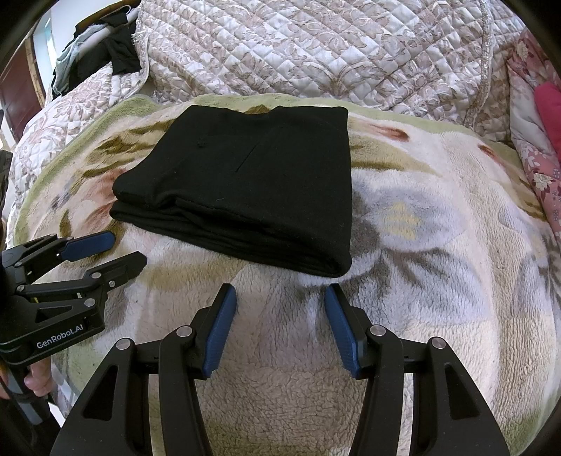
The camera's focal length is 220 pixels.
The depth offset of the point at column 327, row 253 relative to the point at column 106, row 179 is -0.13 m.
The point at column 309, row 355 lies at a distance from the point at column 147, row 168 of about 0.19 m.
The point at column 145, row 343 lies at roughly 0.07 m from the camera.
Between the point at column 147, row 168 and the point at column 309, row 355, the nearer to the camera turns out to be the point at column 309, row 355.
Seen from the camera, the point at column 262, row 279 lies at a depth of 0.13 m.
